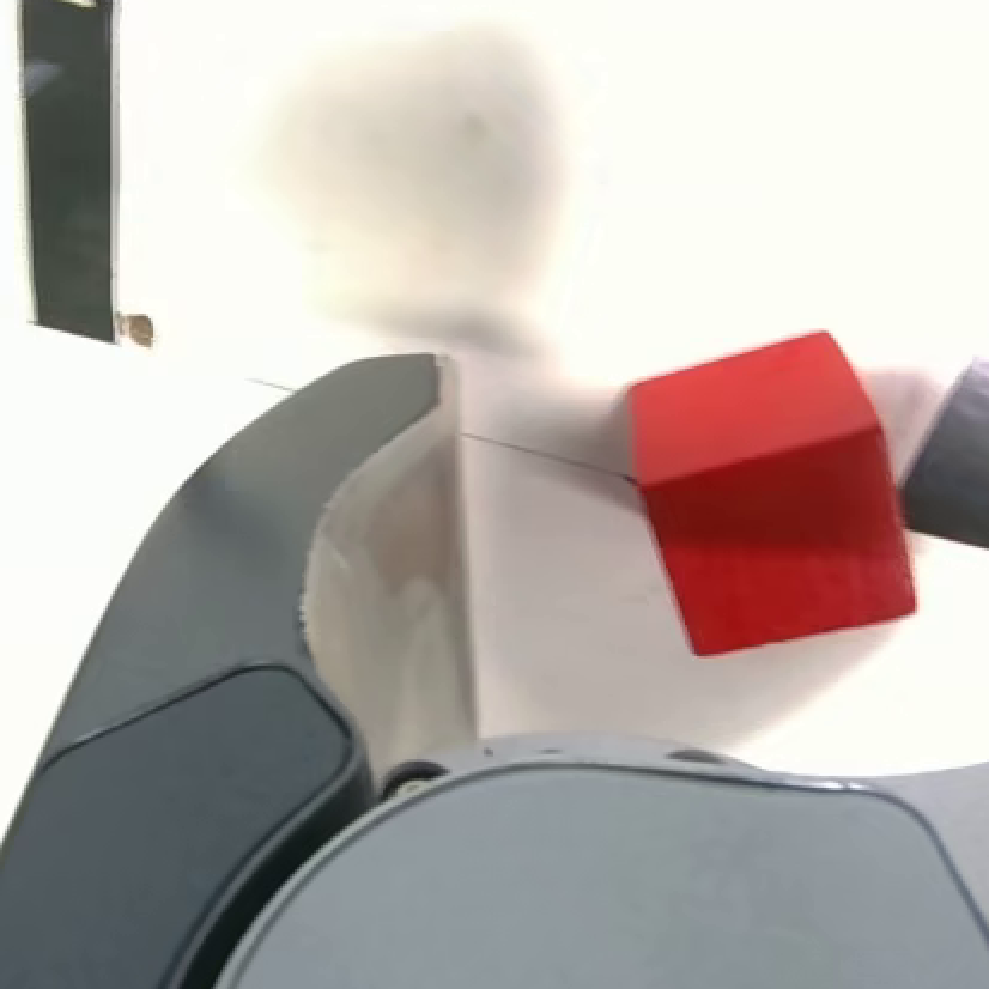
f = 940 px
Prompt: More than 2 cm wide: is that true of the red cube at pixel (772, 489)? Yes or no?
Response: Yes.

